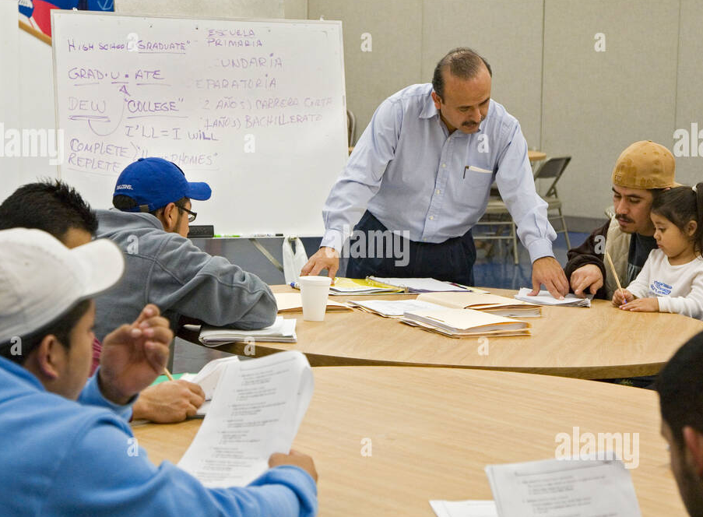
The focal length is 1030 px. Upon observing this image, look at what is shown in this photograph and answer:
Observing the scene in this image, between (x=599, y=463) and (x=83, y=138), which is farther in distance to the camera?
(x=83, y=138)

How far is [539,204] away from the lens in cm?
385

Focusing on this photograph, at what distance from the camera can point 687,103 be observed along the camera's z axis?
32.8 ft

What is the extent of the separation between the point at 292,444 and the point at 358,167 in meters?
2.14

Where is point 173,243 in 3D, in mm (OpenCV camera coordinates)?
(-475, -40, 2753)

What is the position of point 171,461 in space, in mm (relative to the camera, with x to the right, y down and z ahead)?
(-325, 367, 1859)

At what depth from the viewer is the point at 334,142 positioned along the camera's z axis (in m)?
5.77

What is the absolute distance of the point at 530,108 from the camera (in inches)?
424

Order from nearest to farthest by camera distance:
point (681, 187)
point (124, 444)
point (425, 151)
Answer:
point (124, 444), point (681, 187), point (425, 151)

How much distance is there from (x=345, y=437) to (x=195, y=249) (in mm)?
950

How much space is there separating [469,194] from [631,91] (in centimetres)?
682

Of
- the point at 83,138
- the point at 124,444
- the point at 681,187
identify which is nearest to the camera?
the point at 124,444

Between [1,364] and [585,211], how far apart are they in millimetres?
9691

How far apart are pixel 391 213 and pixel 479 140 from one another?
0.44 metres

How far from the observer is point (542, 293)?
3.58 m

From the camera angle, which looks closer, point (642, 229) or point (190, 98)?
point (642, 229)

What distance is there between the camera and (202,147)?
5.54m

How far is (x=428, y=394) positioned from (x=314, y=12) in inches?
392

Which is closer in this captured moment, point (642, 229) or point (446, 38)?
point (642, 229)

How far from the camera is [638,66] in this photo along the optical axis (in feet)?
33.3

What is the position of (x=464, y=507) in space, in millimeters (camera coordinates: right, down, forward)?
(181, 399, 1640)

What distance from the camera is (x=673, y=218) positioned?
3.20 m

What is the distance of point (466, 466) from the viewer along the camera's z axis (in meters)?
1.85
